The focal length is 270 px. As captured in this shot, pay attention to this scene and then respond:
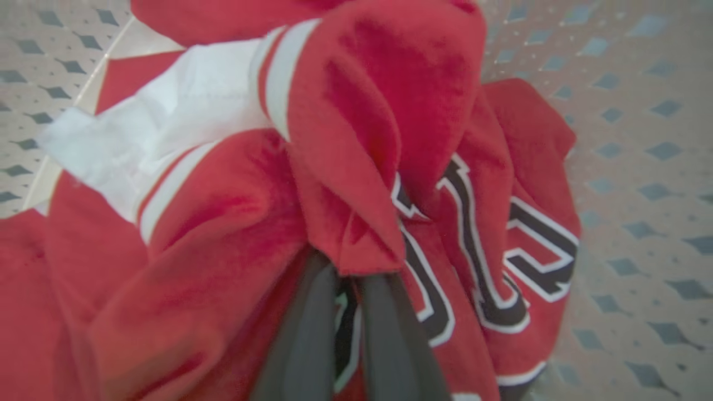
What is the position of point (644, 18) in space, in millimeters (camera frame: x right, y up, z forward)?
(77, 47, 68)

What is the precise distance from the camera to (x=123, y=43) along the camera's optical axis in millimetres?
122

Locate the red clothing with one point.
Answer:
(345,167)

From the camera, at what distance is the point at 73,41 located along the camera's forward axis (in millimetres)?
108

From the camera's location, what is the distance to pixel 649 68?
0.071 metres

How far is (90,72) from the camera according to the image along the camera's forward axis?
119 mm

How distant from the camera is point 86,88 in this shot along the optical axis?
120 millimetres

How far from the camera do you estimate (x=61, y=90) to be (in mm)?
114

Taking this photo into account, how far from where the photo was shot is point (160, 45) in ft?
0.425

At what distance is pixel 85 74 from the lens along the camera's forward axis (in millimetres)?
118
